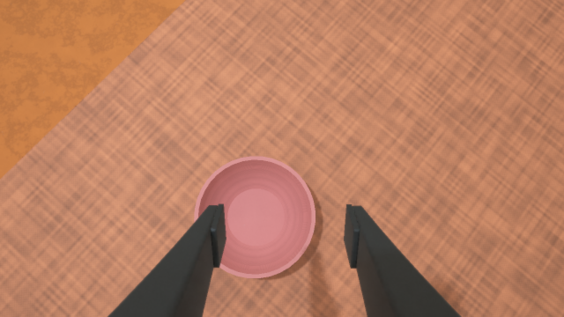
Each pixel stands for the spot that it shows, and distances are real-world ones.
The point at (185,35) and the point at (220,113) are 0.081 metres apart.
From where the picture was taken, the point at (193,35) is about 0.344 metres away.
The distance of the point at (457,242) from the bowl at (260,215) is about 0.170 metres.
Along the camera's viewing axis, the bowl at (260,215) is 0.312 metres out.
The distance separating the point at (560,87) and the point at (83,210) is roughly 0.441 metres.
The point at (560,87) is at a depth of 0.353 metres.
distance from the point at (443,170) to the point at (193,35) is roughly 0.256 metres
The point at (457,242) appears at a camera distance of 0.320 metres.
